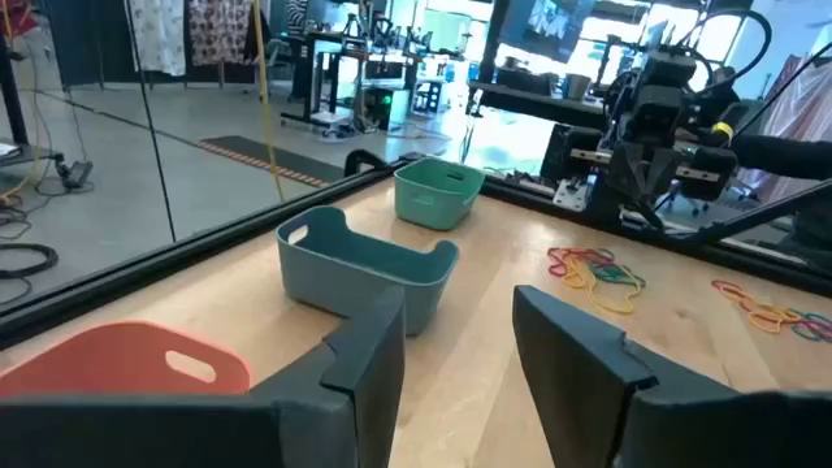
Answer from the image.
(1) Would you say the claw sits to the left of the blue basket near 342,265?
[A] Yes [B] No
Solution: B
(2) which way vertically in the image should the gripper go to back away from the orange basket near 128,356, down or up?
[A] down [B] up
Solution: B
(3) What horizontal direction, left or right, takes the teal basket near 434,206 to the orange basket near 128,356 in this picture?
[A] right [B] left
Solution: B
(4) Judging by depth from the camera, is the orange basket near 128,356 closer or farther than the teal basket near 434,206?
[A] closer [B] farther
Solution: A
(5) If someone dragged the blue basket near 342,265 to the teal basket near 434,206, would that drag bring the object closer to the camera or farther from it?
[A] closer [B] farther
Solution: B
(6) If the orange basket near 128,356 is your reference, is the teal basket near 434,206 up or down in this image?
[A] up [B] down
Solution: A
